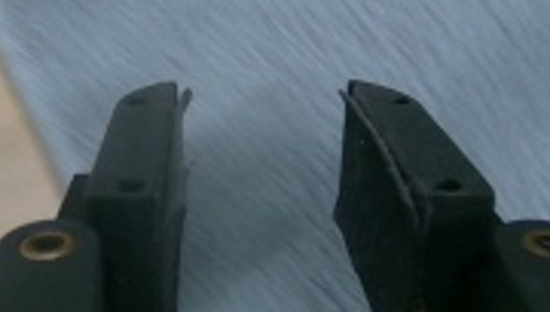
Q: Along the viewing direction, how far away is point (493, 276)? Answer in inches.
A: The depth is 2.9 in.
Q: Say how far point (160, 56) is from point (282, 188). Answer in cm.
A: That's roughly 3.6 cm.
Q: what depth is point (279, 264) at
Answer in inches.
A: 4.1 in from the camera.
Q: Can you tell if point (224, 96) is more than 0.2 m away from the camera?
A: no
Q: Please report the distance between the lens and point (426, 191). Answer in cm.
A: The camera is 7.5 cm from point (426, 191).
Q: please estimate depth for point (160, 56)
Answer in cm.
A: Roughly 12.7 cm.
